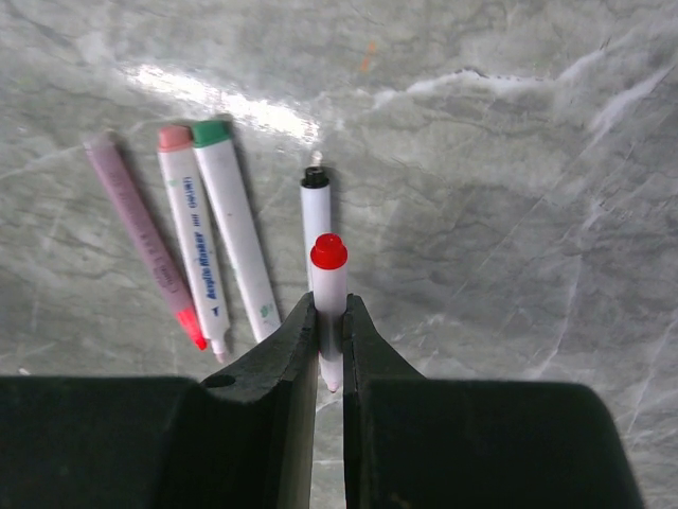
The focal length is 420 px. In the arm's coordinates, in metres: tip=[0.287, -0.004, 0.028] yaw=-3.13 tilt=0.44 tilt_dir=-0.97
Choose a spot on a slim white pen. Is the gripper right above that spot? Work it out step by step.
Slim white pen: at (182, 182)
Going straight down, the gripper lands at: (346, 275)
Offset right in the picture ≈ -0.060 m
Offset up in the picture ≈ 0.037 m
Picture right, in the arm's axes = (cos(yaw), sin(yaw)) = (cos(-3.13), sin(-3.13)) = (-1.000, -0.012)
Picture up, in the arm's axes = (-sin(yaw), cos(yaw)) = (0.012, -1.000)
Move = offset right × picture right + offset up × picture up = -0.060 × (-1.000, -0.012) + 0.037 × (0.012, -1.000) = (0.060, -0.036) m
Target = tip + move = (0.287, -0.004) + (0.060, -0.036) = (0.347, -0.040) m
Distance to move = √(0.060² + (-0.036)²) = 0.070 m
Lined up (within 0.02 m)? 0.070 ≥ 0.02, so no
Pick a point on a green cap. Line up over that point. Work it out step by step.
Green cap: at (210, 132)
Going straight down, the gripper lands at: (346, 275)
Offset right in the picture ≈ -0.046 m
Offset up in the picture ≈ 0.056 m
Picture right, in the arm's axes = (cos(yaw), sin(yaw)) = (cos(-3.13), sin(-3.13)) = (-1.000, -0.012)
Picture up, in the arm's axes = (-sin(yaw), cos(yaw)) = (0.012, -1.000)
Move = offset right × picture right + offset up × picture up = -0.046 × (-1.000, -0.012) + 0.056 × (0.012, -1.000) = (0.047, -0.055) m
Target = tip + move = (0.287, -0.004) + (0.047, -0.055) = (0.334, -0.059) m
Distance to move = √(0.047² + (-0.055)²) = 0.072 m
Already lined up (within 0.02 m)? 0.072 ≥ 0.02, so no
